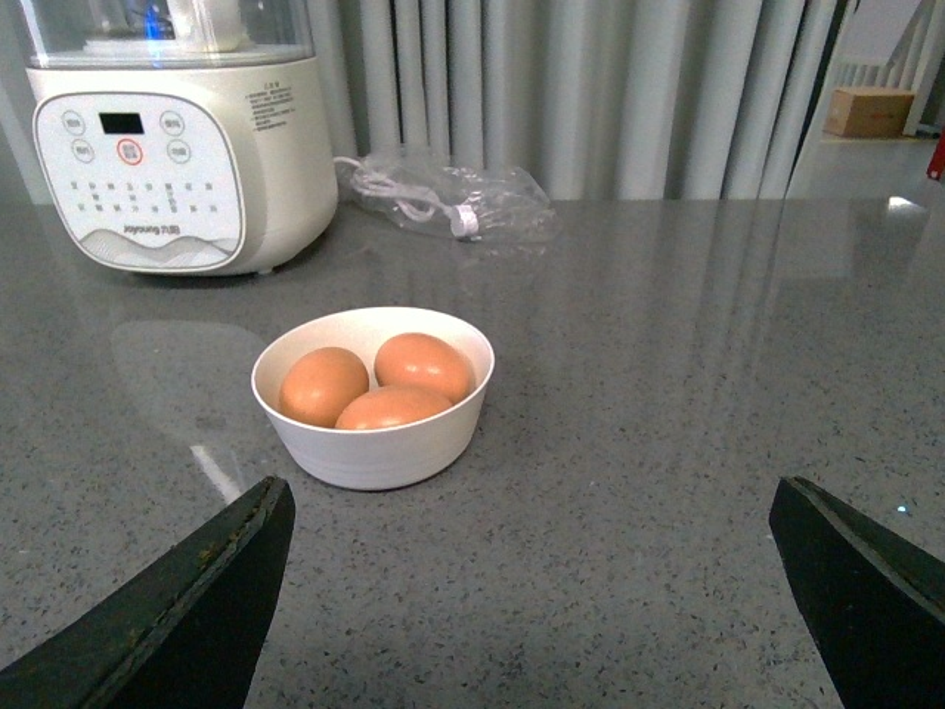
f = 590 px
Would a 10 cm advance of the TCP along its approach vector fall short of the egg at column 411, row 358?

Yes

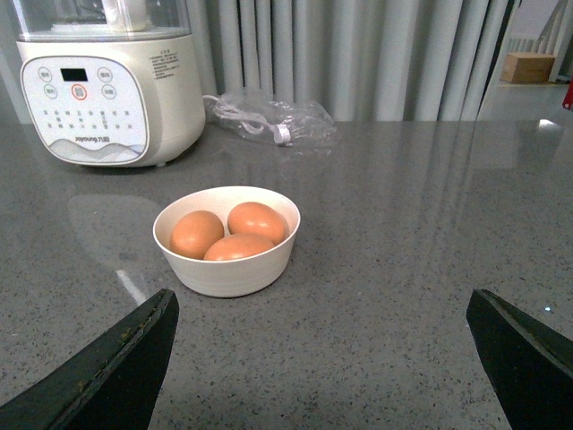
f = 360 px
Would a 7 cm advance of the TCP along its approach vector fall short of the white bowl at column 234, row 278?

Yes

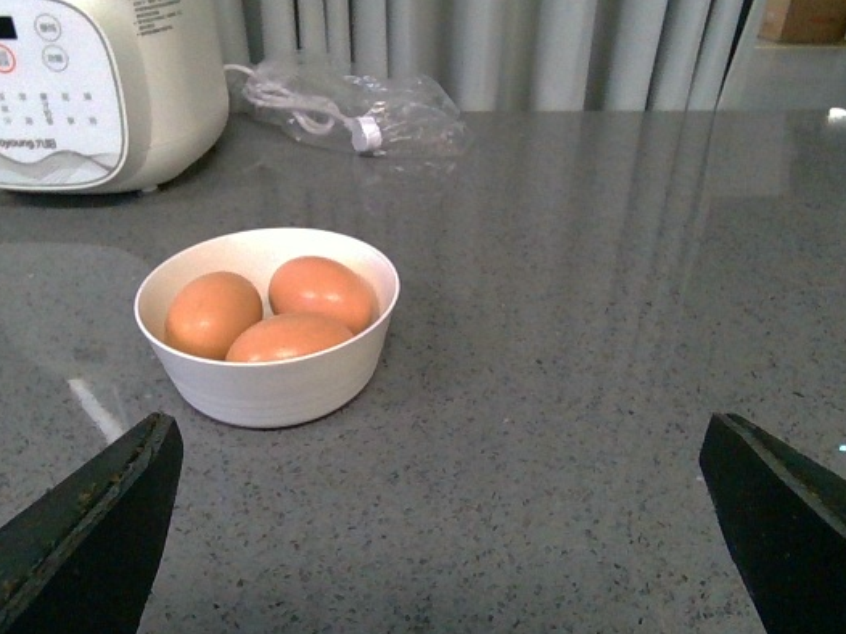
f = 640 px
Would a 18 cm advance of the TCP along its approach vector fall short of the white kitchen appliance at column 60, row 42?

Yes

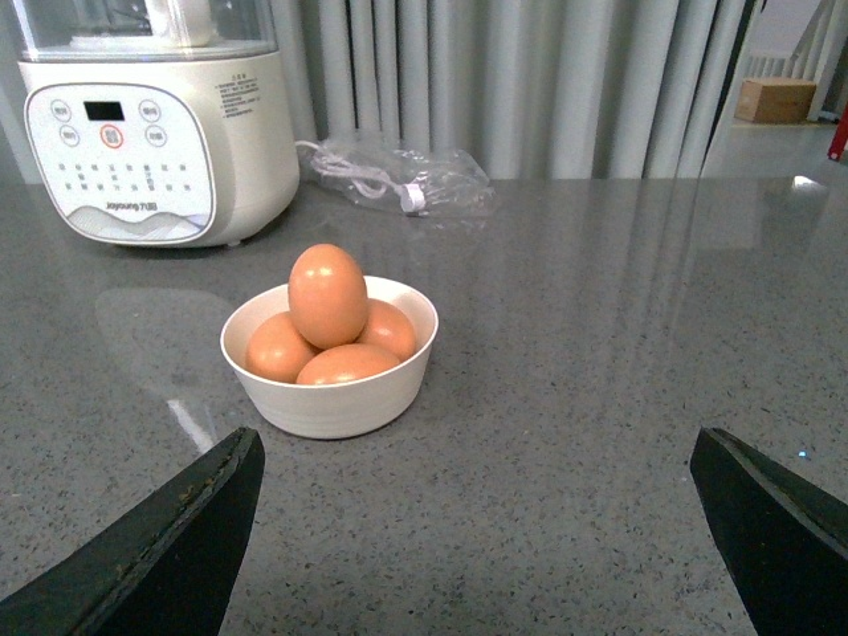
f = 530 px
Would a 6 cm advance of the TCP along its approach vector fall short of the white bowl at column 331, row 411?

Yes

